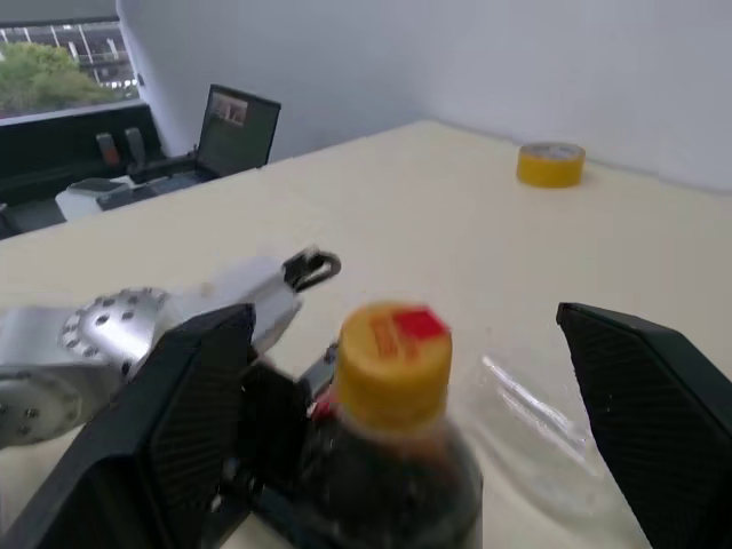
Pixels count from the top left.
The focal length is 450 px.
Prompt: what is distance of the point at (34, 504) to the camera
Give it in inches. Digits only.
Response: 2.1

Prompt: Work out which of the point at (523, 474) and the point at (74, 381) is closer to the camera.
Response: point at (74, 381)

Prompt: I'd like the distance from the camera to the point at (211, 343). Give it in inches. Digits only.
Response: 3.0

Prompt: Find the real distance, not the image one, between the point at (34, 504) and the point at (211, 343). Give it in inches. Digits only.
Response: 1.3

